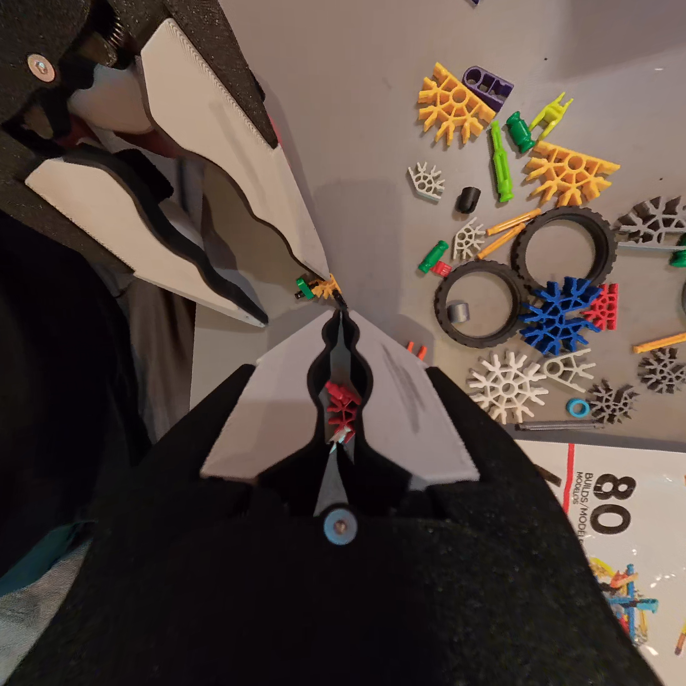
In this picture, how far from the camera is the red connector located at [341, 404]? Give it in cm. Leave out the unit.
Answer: 16.1
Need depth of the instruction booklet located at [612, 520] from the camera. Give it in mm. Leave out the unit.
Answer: 144
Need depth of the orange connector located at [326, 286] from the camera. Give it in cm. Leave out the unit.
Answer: 15.6
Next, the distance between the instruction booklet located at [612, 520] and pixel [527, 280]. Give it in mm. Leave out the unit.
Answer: 127
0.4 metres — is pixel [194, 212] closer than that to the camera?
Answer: Yes
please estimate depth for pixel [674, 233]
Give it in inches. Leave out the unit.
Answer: 5.3
